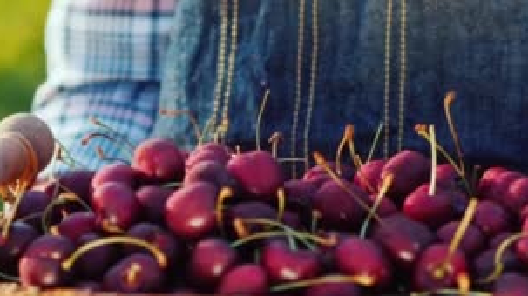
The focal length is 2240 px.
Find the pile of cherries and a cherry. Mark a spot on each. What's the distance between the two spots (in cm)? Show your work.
Pile of cherries: pixel (323, 234), depth: about 104.7 cm
Cherry: pixel (135, 275), depth: about 102.1 cm
Gap in the image plane: about 8.8 cm
Depth gap = 104.7 - 102.1 = 2.6 cm
Distance = sqrt(gap in the image plane^2 + depth gap^2) = sqrt(8.8^2 + 2.6^2) = 9.2 cm
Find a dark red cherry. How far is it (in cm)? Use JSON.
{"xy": [403, 239], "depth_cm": 103.3}
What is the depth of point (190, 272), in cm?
103.8
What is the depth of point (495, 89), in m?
1.225
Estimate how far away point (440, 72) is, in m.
1.230
